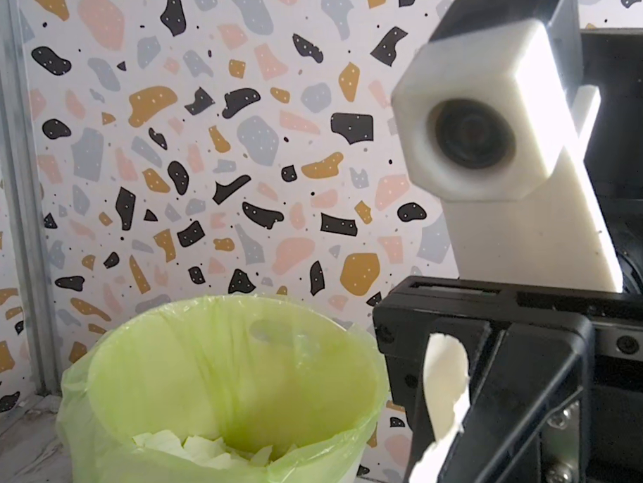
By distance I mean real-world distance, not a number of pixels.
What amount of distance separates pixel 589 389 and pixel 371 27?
54.7 centimetres

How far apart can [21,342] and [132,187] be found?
30.4 cm

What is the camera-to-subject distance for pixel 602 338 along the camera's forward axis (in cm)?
12.7

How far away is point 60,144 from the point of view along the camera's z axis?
0.71 meters

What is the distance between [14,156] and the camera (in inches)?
27.17

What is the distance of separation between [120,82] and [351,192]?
0.33 meters

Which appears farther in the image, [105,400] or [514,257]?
[105,400]

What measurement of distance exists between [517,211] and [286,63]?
0.54 metres

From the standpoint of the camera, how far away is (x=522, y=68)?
0.317 feet

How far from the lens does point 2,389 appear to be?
751 mm

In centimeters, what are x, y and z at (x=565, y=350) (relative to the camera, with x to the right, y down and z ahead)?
(6.4, 2.7, 11.5)

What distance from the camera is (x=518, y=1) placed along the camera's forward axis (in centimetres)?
10.6

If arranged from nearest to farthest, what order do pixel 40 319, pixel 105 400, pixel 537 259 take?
1. pixel 537 259
2. pixel 105 400
3. pixel 40 319

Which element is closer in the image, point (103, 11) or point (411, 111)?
point (411, 111)

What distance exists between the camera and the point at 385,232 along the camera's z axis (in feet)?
2.15

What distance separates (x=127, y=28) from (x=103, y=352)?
404 millimetres

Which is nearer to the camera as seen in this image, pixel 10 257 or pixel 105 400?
pixel 105 400

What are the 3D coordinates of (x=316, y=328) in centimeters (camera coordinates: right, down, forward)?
(-0.4, 9.6, 53.6)

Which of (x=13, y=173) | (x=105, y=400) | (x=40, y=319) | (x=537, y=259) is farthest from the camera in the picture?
(x=40, y=319)

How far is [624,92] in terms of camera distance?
16.6cm

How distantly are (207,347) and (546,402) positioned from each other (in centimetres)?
48.8

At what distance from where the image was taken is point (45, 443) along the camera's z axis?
0.71 metres

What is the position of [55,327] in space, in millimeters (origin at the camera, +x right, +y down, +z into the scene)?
(-428, 136, 804)
